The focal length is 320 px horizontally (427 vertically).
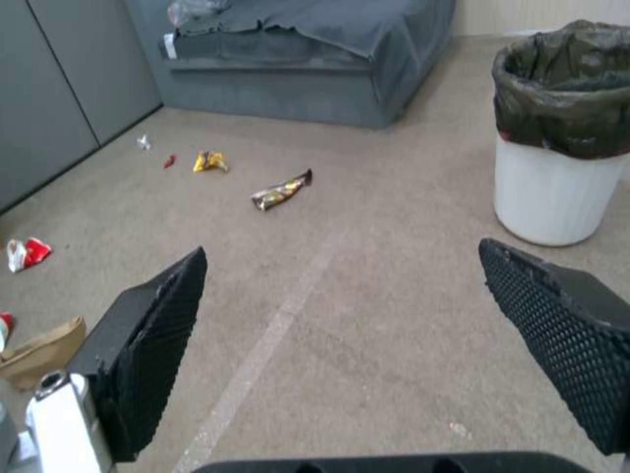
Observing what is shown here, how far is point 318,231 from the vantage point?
0.908 meters

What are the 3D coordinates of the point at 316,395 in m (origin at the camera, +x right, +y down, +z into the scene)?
(0.005, 0.218, 0.601)

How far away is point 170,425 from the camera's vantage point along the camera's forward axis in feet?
2.039

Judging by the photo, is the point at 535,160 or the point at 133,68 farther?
the point at 133,68

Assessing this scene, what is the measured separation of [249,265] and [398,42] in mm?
689

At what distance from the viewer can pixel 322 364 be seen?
0.640m

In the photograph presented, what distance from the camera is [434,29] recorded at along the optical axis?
1220 millimetres

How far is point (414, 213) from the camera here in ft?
2.858

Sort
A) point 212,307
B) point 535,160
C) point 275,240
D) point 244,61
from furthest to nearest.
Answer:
point 244,61, point 275,240, point 212,307, point 535,160

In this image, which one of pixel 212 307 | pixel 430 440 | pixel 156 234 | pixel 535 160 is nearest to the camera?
pixel 430 440

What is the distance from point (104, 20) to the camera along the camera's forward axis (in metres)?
1.637

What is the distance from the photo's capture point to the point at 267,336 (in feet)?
2.343

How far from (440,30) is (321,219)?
852 mm

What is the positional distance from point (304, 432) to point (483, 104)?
3.486 ft

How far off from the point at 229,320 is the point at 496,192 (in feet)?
2.216

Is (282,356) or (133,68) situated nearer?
(282,356)

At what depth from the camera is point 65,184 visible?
5.066 feet

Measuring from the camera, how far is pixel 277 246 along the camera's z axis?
2.960ft

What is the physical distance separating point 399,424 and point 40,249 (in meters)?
1.318

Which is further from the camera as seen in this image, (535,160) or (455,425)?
(535,160)

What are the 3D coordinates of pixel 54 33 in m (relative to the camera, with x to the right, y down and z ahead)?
(-1.216, -0.724, 1.496)

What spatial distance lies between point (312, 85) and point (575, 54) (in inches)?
32.62

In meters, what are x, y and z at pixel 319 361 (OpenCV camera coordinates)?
(0.011, 0.182, 0.646)
